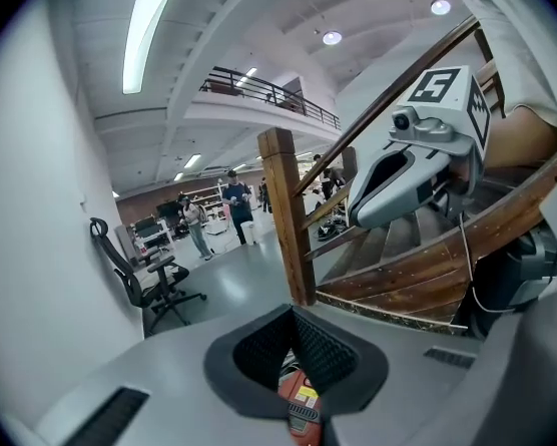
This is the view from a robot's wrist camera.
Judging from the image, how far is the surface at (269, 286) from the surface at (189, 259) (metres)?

2.832 metres

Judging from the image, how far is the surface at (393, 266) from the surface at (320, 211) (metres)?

0.519 metres

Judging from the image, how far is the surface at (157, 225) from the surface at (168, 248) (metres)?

1.142 metres

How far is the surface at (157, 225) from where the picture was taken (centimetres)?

413.8 centimetres

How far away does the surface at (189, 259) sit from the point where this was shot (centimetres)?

342.4 centimetres

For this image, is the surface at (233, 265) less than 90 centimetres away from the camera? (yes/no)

no

